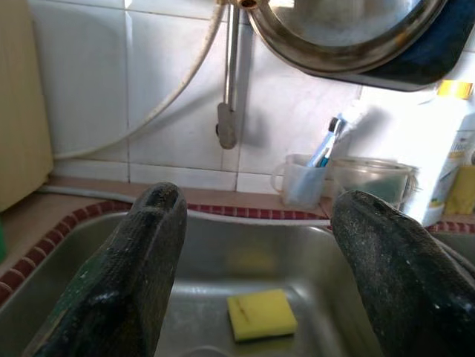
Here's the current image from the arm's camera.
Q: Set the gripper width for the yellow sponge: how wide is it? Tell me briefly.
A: Looks like 7 cm.
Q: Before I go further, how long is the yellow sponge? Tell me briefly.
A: I'd put the yellow sponge at 10 cm.
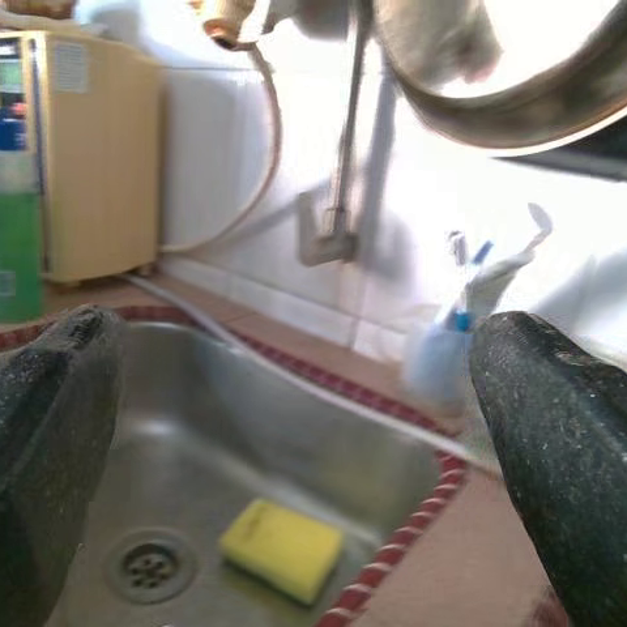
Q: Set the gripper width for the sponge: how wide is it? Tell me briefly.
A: Looks like 10 cm.
